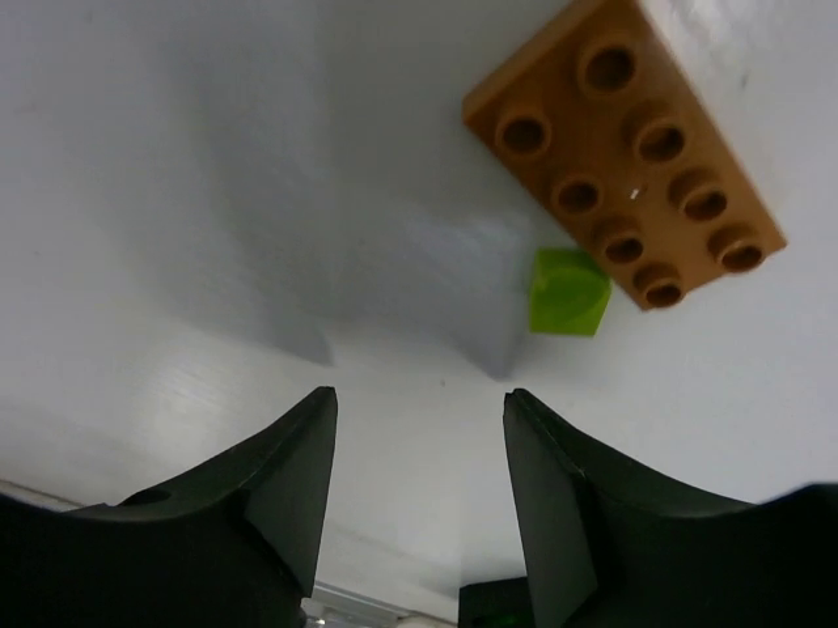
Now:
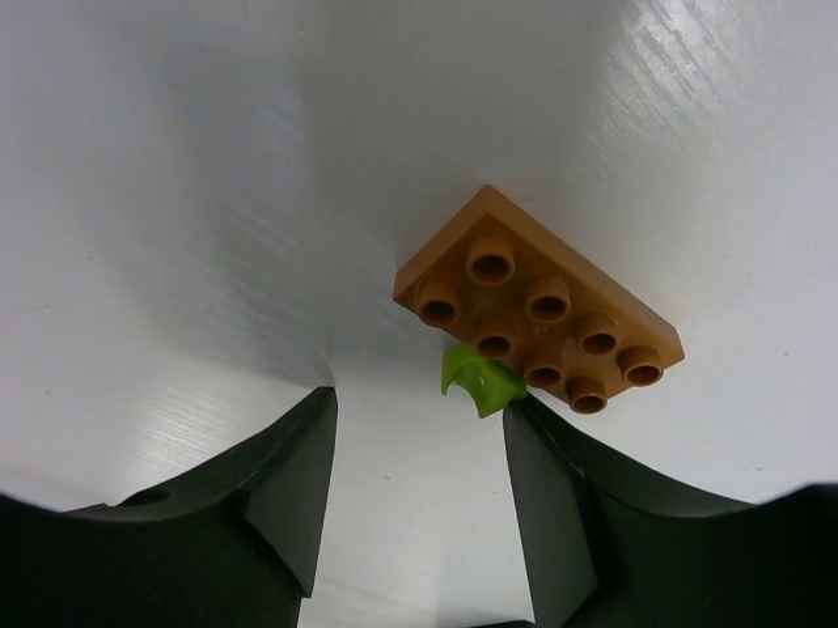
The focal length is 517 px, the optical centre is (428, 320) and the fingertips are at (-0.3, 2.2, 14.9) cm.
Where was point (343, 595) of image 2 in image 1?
[356, 548]
